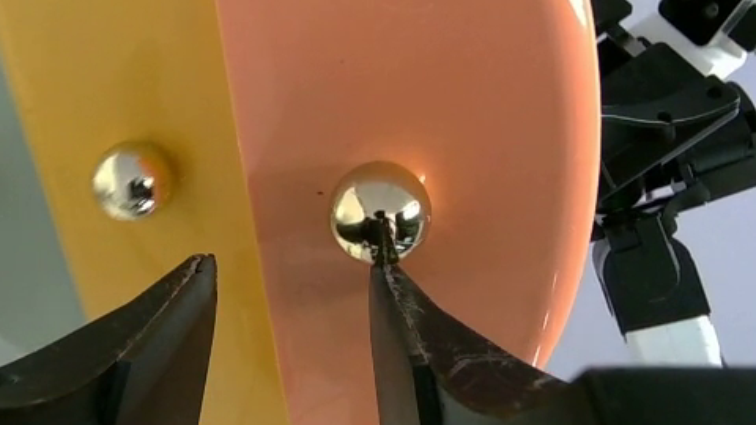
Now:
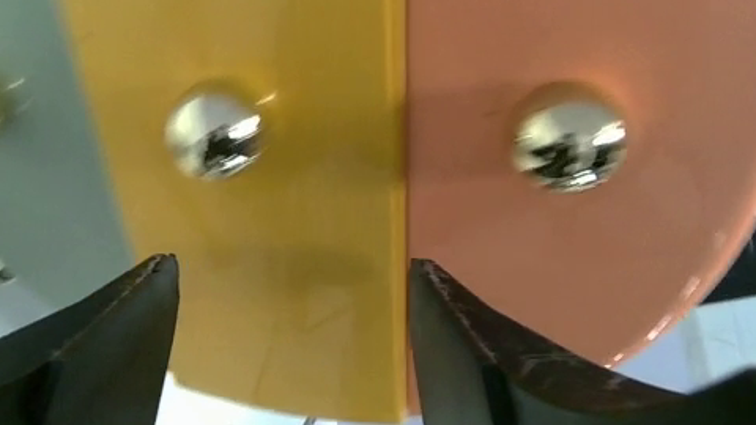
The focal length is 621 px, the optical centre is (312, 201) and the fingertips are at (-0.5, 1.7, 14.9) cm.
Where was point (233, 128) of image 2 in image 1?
[144, 178]
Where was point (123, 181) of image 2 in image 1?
[66, 227]
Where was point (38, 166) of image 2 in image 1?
[0, 217]
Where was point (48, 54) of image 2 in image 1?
[4, 127]
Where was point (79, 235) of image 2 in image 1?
[36, 278]
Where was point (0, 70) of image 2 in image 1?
out of view
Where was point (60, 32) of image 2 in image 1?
[13, 108]
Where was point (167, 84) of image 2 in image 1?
[93, 146]
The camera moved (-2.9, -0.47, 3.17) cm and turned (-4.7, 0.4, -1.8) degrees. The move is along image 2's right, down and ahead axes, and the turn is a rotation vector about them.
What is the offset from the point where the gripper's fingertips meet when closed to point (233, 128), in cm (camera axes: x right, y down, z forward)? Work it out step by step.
Same point in image 1: (144, 178)
Lens distortion: small
Without the rotation = (144, 178) rotated by (4.7, -0.4, 1.8) degrees = (140, 121)
Disparity in x = 140 − 233 = -93 px
Pixels from centre = 140 − 312 = -172 px
Depth = (focal length × move right − pixels from centre × move ahead) / disparity = (621 × (-2.9) − (-172) × 3.17) / (-93) = (-1800.9 − (-545.24)) / (-93) = -1255.66 / (-93) = 13.5 cm
Right of the camera = (x − centre x) × depth / focal length = (233 − 312) × 13.5 / 621 = -1.7 cm
Down from the camera = (y − centre y) × depth / focal length = (128 − 201) × 13.5 / 621 = -1.6 cm
Offset = (right, down, depth) − fingertips = (-1.7, -1.6, 13.5) − (-0.5, 1.7, 14.9) = (-1.2, -3.3, -1.4) cm
Between the fingers? no
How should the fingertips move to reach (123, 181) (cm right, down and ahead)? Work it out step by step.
Same point in image 1: (66, 227)
Lens distortion: small
Without the rotation = (66, 227) rotated by (4.7, -0.4, 1.8) degrees = (61, 168)
Disparity in x = 61 − 123 = -62 px
Pixels from centre = 61 − 312 = -251 px
Depth = (focal length × move right − pixels from centre × move ahead) / disparity = (621 × (-2.9) − (-251) × 3.17) / (-62) = (-1800.9 − (-795.67)) / (-62) = -1005.23 / (-62) = 16.2 cm
Right of the camera = (x − centre x) × depth / focal length = (123 − 312) × 16.2 / 621 = -4.9 cm
Down from the camera = (y − centre y) × depth / focal length = (181 − 201) × 16.2 / 621 = -0.5 cm
Offset = (right, down, depth) − fingertips = (-4.9, -0.5, 16.2) − (-0.5, 1.7, 14.9) = (-4.4, -2.2, 1.3) cm
Between the fingers? no
